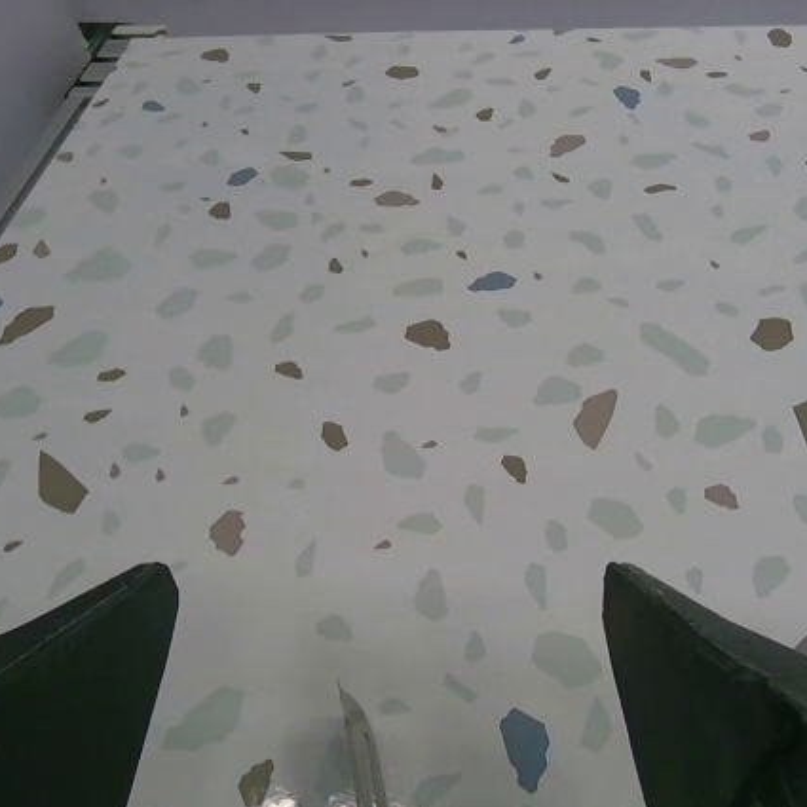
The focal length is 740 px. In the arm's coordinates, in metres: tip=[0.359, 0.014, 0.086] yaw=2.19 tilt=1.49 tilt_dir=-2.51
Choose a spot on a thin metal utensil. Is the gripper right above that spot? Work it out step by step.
Thin metal utensil: pixel (367, 773)
Where the gripper would land: (422, 709)
Error right in the picture ≈ -0.015 m
Error up in the picture ≈ -0.016 m
Picture right, in the arm's axes = (cos(yaw), sin(yaw)) = (cos(2.19), sin(2.19)) = (-0.580, 0.814)
Picture up, in the arm's axes = (-sin(yaw), cos(yaw)) = (-0.814, -0.580)
Move = error right × picture right + error up × picture up = -0.015 × (-0.580, 0.814) + (-0.016) × (-0.814, -0.580) = (0.022, -0.003) m
Target = tip + move = (0.359, 0.014) + (0.022, -0.003) = (0.381, 0.011) m
Distance to move = √(0.022² + (-0.003)²) = 0.022 m
Lined up (within 0.02 m)? 0.022 ≥ 0.02, so no
